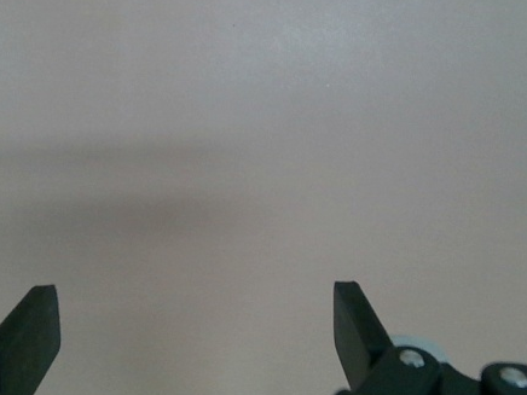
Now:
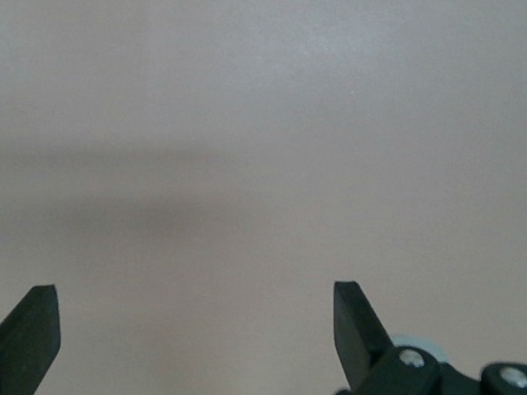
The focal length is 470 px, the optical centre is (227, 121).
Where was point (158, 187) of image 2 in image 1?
[132, 185]
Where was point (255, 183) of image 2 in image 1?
[230, 179]
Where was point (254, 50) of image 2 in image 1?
[227, 43]
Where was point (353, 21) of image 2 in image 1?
[328, 13]
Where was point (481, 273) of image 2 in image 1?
[461, 268]
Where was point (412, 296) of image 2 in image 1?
[392, 292]
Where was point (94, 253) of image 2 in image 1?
[68, 253]
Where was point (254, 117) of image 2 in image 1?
[228, 113]
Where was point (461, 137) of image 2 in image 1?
[438, 130]
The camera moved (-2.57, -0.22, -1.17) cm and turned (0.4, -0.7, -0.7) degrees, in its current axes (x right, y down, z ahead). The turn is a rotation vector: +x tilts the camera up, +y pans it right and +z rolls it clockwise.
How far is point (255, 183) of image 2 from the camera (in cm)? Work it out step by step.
In image 1: (230, 179)
Lens distortion: small
With the camera's turn undone = (230, 179) rotated by (-0.4, 0.7, 0.7) degrees = (235, 182)
Parallax in x = 235 − 255 = -20 px
Pixels from centre = 235 − 227 = 8 px
Depth = (focal length × move right − pixels from centre × move ahead) ÷ parallax = (470 × (-2.57) − 8 × (-1.17)) ÷ (-20) = (-1207.9 − (-9.36)) ÷ (-20) = -1198.54 ÷ (-20) = 59.9 cm
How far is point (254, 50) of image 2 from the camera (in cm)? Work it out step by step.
In image 1: (227, 43)
Lens distortion: small
With the camera's turn undone = (227, 43) rotated by (-0.4, 0.7, 0.7) degrees = (234, 46)
Parallax in x = 234 − 254 = -20 px
Pixels from centre = 234 − 227 = 7 px
Depth = (focal length × move right − pixels from centre × move ahead) ÷ parallax = (470 × (-2.57) − 7 × (-1.17)) ÷ (-20) = (-1207.9 − (-8.19)) ÷ (-20) = -1199.71 ÷ (-20) = 60.0 cm
